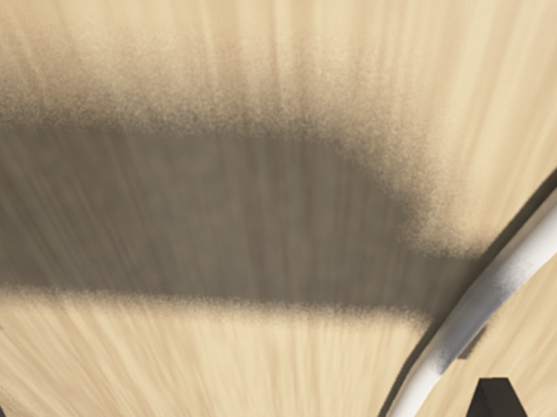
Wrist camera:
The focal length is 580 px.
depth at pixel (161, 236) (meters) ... 0.116
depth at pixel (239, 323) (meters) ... 0.142
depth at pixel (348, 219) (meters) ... 0.107
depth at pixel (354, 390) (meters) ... 0.169
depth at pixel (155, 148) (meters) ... 0.096
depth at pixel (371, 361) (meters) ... 0.153
